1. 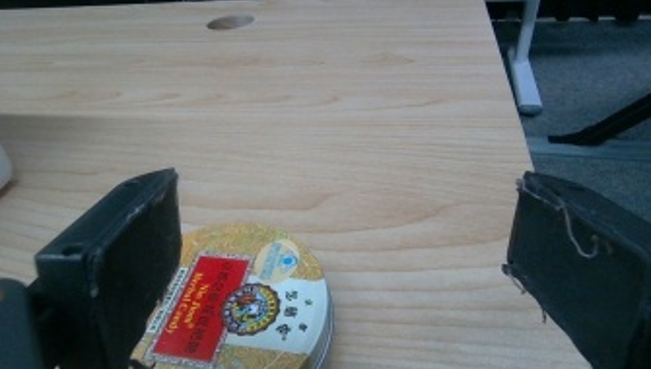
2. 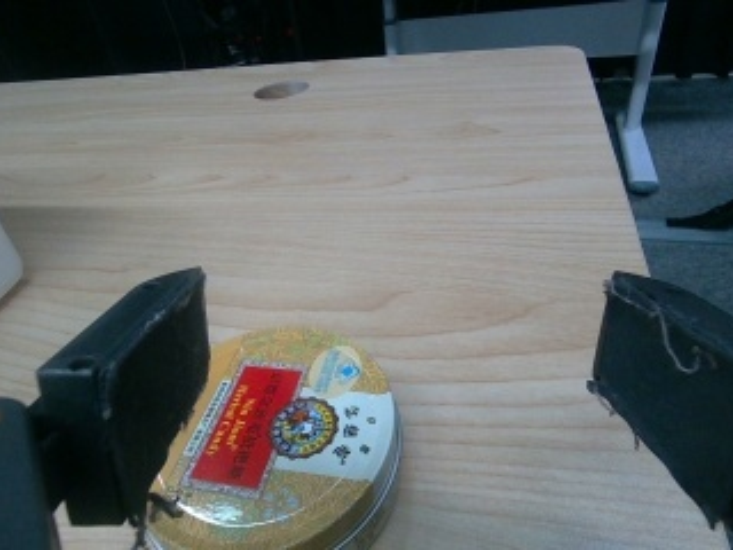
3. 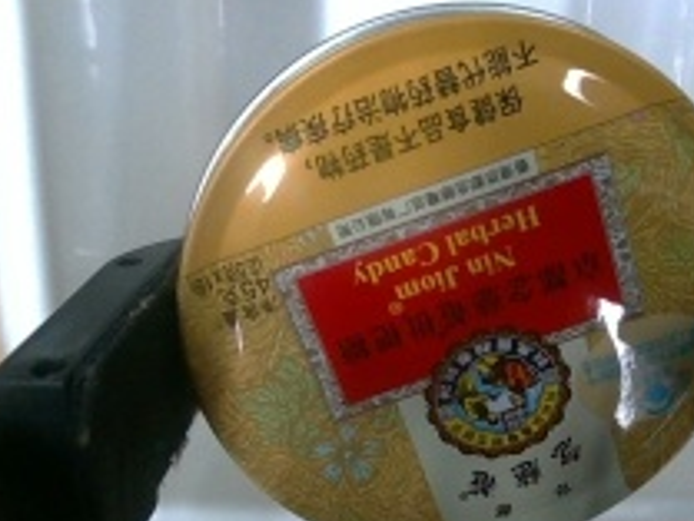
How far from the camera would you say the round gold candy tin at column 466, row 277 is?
3.1 in
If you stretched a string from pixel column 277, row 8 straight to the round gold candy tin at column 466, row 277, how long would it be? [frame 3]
6.5 in
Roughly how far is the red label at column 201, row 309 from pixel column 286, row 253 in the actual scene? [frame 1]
1.3 in
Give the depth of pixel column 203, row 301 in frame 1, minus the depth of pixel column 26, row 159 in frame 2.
-9.6 in
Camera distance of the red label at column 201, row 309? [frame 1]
5.1 in
